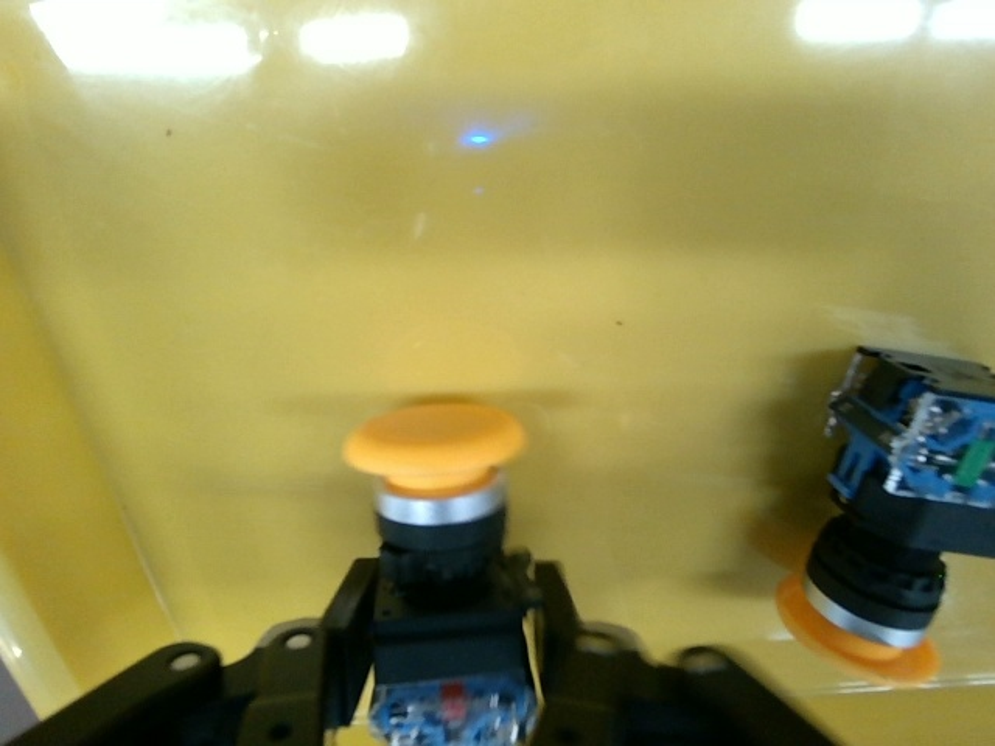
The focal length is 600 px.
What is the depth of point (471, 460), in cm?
13.0
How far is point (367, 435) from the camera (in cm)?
13.6
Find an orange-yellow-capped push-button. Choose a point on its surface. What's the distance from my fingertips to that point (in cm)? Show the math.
Where the fingertips would meet: pixel (461, 594), depth ≈ 16.4 cm
Orange-yellow-capped push-button: pixel (429, 449), depth ≈ 13.0 cm
Forward = object depth − fingertip depth = 13.0 − 16.4 = -3.4 cm
Right of the fingertips ≈ -0.5 cm
Down from the fingertips ≈ -4.4 cm
Straight-line distance = √(forward² + right² + down²) = √((-3.4)² + (-0.5)² + (-4.4)²) = 5.6 cm
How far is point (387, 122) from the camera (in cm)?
12.6
